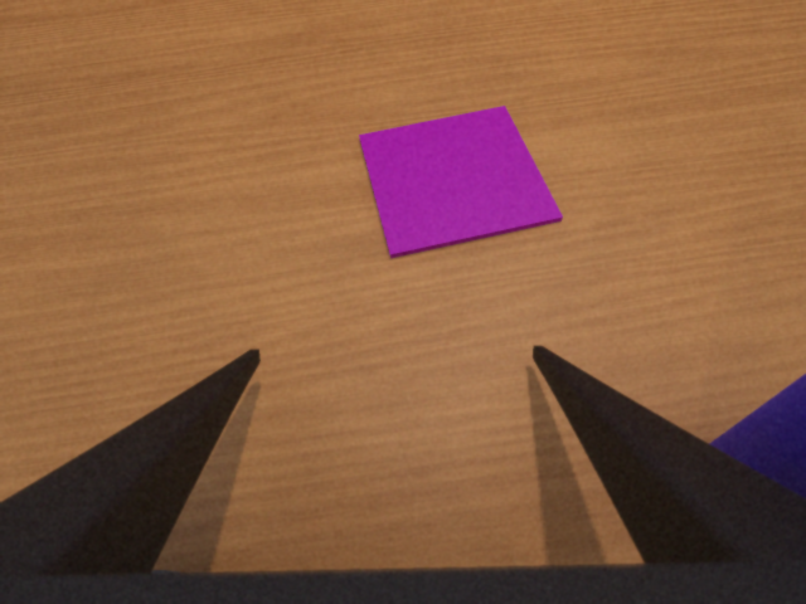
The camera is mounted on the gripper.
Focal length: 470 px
How far does the camera sit from the tile?
[A] 22.5cm
[B] 10.8cm

[A]

As viewed from the wrist camera, by how much is the tile above or below the gripper's line?
[A] up: 5.6cm
[B] down: 5.6cm

[A]

Relative to the gripper, how far over to the left or right is the tile?
[A] right: 2.9cm
[B] left: 2.9cm

[A]

Tell me whether the spot at pixel 791,135 is above or below the gripper axis in the wrist view, and how far.
[A] down: 7.8cm
[B] up: 7.8cm

[B]

to reach the spot at pixel 188,201 do the jaws go right?
[A] No
[B] Yes

[A]

Sideways distance, fingertips to the spot at pixel 791,135?
[A] right: 19.6cm
[B] left: 19.6cm

[A]

With 8.2cm more along my pointing direction, would I still be short of the spot at pixel 368,32?
[A] Yes
[B] No

[A]

